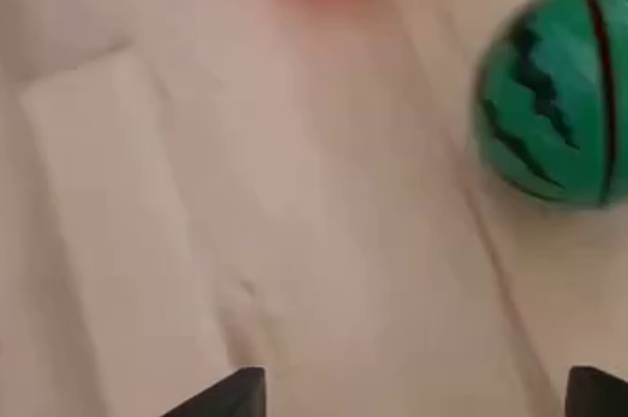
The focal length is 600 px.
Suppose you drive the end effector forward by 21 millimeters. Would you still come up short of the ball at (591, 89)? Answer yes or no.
yes
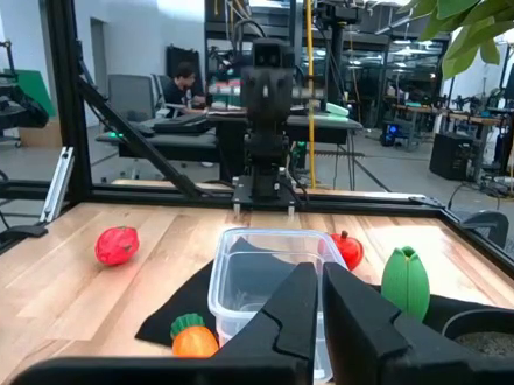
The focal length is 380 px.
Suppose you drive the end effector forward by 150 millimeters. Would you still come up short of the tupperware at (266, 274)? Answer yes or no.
yes
